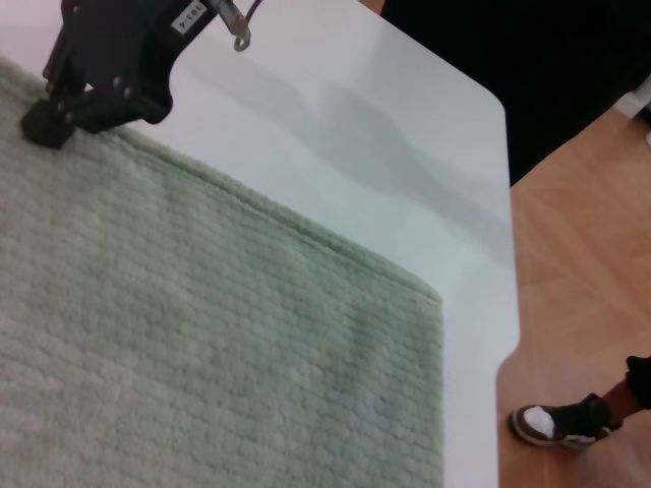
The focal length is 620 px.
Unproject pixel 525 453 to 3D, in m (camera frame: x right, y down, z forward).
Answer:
(0.488, 0.493, 1.480)

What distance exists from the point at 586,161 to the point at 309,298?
2648 mm

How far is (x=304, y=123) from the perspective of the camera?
1.602ft

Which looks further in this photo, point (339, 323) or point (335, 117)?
point (335, 117)

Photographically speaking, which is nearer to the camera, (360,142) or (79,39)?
(79,39)

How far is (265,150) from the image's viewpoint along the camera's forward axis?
442 millimetres

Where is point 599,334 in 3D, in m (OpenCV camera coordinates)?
(0.837, 0.265, 1.865)

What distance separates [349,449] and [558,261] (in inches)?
73.70

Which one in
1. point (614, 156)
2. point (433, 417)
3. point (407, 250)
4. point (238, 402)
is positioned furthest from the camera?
point (614, 156)

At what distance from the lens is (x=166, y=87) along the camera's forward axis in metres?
0.307

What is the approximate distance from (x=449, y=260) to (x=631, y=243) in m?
2.210

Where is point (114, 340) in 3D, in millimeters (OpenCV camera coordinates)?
(-93, 43, 282)

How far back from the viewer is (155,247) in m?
0.324

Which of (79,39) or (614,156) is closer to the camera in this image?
(79,39)

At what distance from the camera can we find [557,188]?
2.369 m

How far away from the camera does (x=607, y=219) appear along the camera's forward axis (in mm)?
2422

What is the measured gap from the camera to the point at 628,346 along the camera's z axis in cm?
190.7

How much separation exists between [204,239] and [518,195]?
1.984 m

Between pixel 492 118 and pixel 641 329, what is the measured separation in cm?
162.8

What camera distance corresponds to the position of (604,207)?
2.476 m

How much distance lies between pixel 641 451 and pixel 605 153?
160.8 cm

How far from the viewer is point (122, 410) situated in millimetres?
266

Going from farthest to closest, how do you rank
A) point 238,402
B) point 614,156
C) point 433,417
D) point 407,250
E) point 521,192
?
point 614,156 → point 521,192 → point 407,250 → point 433,417 → point 238,402
